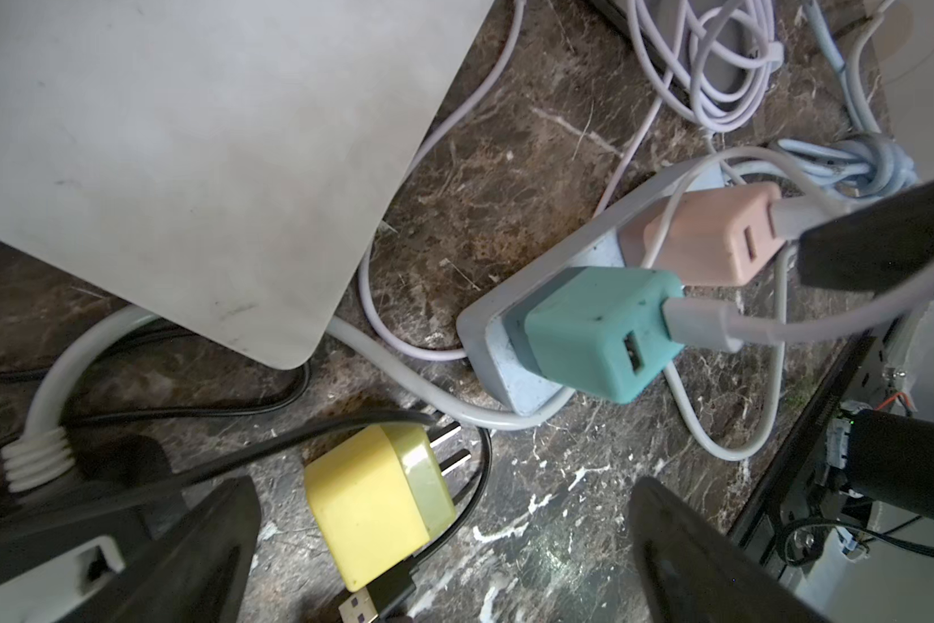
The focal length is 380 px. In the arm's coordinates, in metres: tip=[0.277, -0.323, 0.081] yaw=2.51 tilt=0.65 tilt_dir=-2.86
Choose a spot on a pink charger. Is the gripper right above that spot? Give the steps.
Pink charger: at (721, 244)
Where the gripper would land: (384, 435)
Offset right in the image ≈ 0.110 m
Offset up in the image ≈ 0.063 m
Image right, in the arm's axes = (cos(yaw), sin(yaw)) = (cos(2.51), sin(2.51)) = (-0.807, 0.590)
Image up, in the arm's axes = (-sin(yaw), cos(yaw)) = (-0.590, -0.807)
Move = offset right × image right + offset up × image up = 0.110 × (-0.807, 0.590) + 0.063 × (-0.590, -0.807) = (-0.126, 0.014) m
New position = tip + move = (0.277, -0.323) + (-0.126, 0.014) = (0.151, -0.309) m
Distance to move = √((-0.126)² + 0.014²) = 0.127 m
Lined up (within 0.02 m)? 0.127 ≥ 0.02, so no
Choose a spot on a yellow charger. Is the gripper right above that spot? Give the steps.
Yellow charger: at (382, 506)
Where the gripper would land: (384, 435)
Offset right in the image ≈ -0.003 m
Offset up in the image ≈ -0.022 m
Image right, in the arm's axes = (cos(yaw), sin(yaw)) = (cos(2.51), sin(2.51)) = (-0.807, 0.590)
Image up, in the arm's axes = (-sin(yaw), cos(yaw)) = (-0.590, -0.807)
Move = offset right × image right + offset up × image up = -0.003 × (-0.807, 0.590) + (-0.022) × (-0.590, -0.807) = (0.015, 0.016) m
New position = tip + move = (0.277, -0.323) + (0.015, 0.016) = (0.292, -0.307) m
Distance to move = √(0.015² + 0.016²) = 0.022 m
Lined up (within 0.02 m)? 0.022 ≥ 0.02, so no
